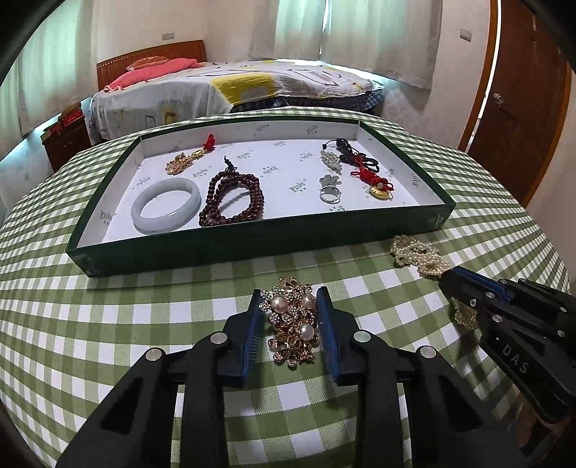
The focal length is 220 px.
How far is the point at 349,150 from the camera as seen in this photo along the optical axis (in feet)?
0.878

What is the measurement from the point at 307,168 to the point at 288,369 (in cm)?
20.4

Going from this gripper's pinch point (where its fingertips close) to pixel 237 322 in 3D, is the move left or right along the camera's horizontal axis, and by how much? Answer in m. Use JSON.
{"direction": "left", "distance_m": 0.024}

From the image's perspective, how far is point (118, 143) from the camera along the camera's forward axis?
0.299m

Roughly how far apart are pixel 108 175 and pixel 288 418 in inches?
10.08

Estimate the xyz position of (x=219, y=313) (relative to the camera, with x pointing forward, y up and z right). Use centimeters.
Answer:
(12.3, -4.3, -4.3)

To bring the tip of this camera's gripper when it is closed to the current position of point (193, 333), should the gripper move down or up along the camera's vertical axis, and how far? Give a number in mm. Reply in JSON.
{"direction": "down", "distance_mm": 19}

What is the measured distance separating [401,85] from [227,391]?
6.112 feet

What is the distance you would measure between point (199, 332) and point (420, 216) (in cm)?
18.3

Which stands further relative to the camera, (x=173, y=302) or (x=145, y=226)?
(x=145, y=226)

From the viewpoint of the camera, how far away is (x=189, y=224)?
0.548 feet

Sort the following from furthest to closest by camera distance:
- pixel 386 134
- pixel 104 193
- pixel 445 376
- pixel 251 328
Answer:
1. pixel 386 134
2. pixel 104 193
3. pixel 251 328
4. pixel 445 376

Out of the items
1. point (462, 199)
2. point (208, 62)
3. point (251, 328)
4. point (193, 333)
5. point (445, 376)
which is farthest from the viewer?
point (208, 62)

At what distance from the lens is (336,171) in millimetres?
241

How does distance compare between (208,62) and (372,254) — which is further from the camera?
(208,62)

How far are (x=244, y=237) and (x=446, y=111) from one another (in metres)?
1.798

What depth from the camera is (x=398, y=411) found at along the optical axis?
4.2 cm

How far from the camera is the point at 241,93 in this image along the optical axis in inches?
19.36

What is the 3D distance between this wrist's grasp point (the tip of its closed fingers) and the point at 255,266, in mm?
34

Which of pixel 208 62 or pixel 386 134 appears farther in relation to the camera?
pixel 208 62

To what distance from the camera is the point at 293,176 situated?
8.87 inches

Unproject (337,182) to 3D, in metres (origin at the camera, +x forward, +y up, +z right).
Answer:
(0.224, 0.062, 0.049)

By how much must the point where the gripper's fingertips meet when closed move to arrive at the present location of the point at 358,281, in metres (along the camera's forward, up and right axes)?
(0.015, 0.007, 0.046)

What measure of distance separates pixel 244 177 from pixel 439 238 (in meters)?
0.201

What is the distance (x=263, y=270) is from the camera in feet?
0.480

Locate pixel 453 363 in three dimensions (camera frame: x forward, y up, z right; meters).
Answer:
(0.102, -0.083, 0.110)

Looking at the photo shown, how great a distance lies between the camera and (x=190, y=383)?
5.3 cm
